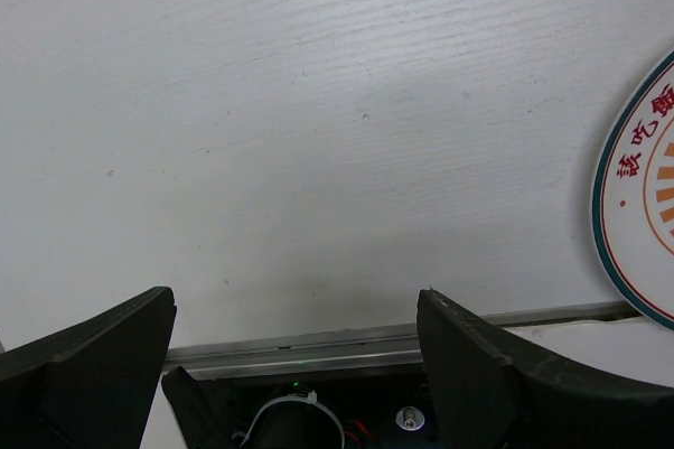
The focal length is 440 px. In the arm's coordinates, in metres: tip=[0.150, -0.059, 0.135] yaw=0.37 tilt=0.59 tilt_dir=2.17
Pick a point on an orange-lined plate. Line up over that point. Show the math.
Orange-lined plate: at (644, 199)
Where the gripper would land: (332, 214)
Gap right in the image ≈ 0.165 m
Gap up in the image ≈ 0.018 m
Image right, in the arm's axes = (cos(yaw), sin(yaw)) = (cos(0.37), sin(0.37)) = (0.932, 0.362)
Image up, in the arm's axes = (-sin(yaw), cos(yaw)) = (-0.362, 0.932)
Move = gap right × image right + gap up × image up = 0.165 × (0.932, 0.362) + 0.018 × (-0.362, 0.932) = (0.147, 0.077) m
New position = tip + move = (0.150, -0.059) + (0.147, 0.077) = (0.297, 0.018) m
Length of the move = √(0.147² + 0.077²) = 0.166 m
Lined up already (within 0.02 m)? 0.166 ≥ 0.02, so no
